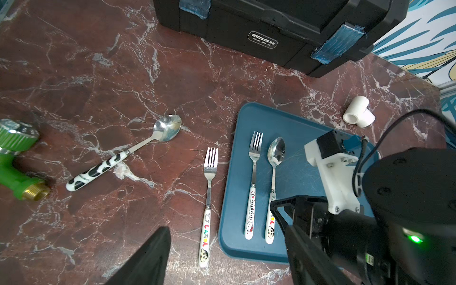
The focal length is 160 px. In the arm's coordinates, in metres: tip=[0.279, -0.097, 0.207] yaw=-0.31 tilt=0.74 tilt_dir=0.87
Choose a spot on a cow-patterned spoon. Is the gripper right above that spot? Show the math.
Cow-patterned spoon: at (167, 127)
Spot straight below the gripper: (191, 197)
Offset right in the picture ≈ -0.046 m
Offset up in the picture ≈ 0.104 m
Picture right, in the arm's axes = (cos(yaw), sin(yaw)) = (cos(-0.31), sin(-0.31)) = (0.952, -0.305)
Picture up, in the arm's axes = (-sin(yaw), cos(yaw)) = (0.305, 0.952)
Move = offset right * picture right + offset up * picture up = -0.046 * (0.952, -0.305) + 0.104 * (0.305, 0.952) = (-0.012, 0.113) m
New position = tip + move = (0.279, -0.097) + (-0.012, 0.113) = (0.267, 0.016) m
Length of the move = sqrt((-0.012)^2 + 0.113^2) = 0.114 m
Lined up (within 0.02 m)? 0.114 >= 0.02, so no
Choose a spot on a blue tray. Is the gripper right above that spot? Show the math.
Blue tray: at (298, 180)
Spot straight below the gripper: (191, 197)
Offset right in the picture ≈ 0.213 m
Offset up in the picture ≈ 0.023 m
Picture right, in the arm's axes = (cos(yaw), sin(yaw)) = (cos(-0.31), sin(-0.31)) = (0.952, -0.305)
Picture up, in the arm's axes = (-sin(yaw), cos(yaw)) = (0.305, 0.952)
Move = offset right * picture right + offset up * picture up = 0.213 * (0.952, -0.305) + 0.023 * (0.305, 0.952) = (0.210, -0.043) m
New position = tip + move = (0.279, -0.097) + (0.210, -0.043) = (0.489, -0.140) m
Length of the move = sqrt(0.210^2 + (-0.043)^2) = 0.214 m
Lined up (within 0.02 m)? 0.214 >= 0.02, so no
